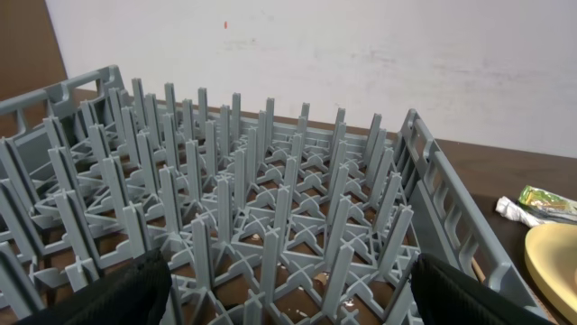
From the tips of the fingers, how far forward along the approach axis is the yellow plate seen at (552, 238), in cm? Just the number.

20.5

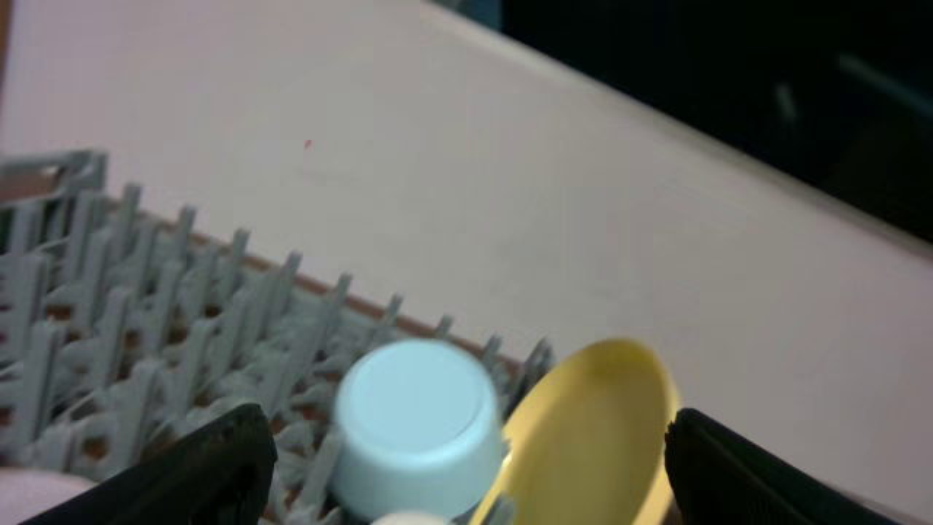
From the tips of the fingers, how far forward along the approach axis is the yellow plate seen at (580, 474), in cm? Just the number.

14.5

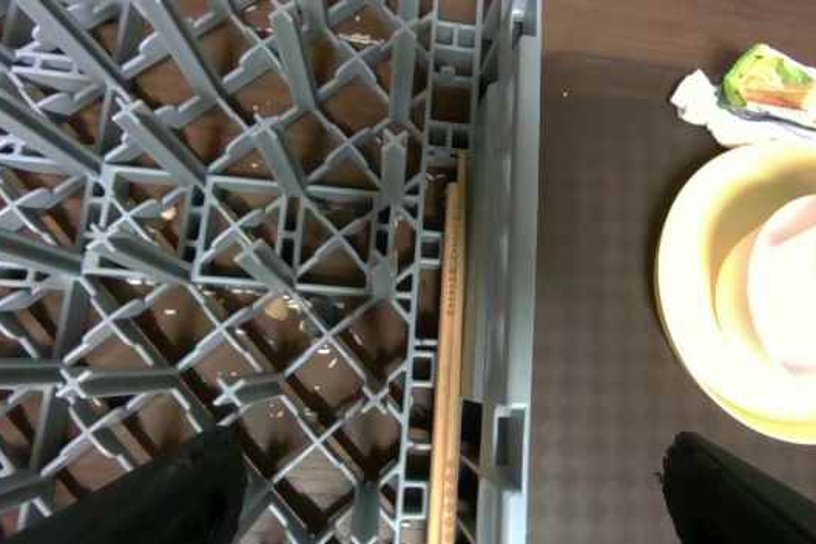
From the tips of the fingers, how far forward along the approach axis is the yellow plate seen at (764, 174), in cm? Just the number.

25.0

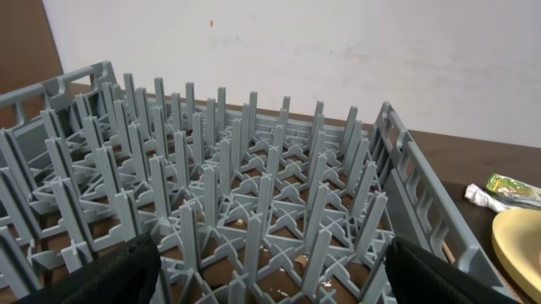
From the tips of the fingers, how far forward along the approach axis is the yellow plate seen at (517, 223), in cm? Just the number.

20.5

